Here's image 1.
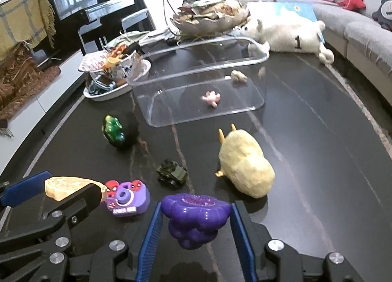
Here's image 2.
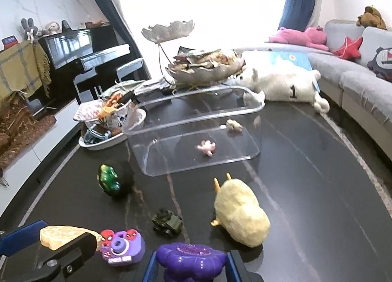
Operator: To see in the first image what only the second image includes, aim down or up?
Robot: up
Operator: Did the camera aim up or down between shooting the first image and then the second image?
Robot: up
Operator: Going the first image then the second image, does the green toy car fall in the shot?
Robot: yes
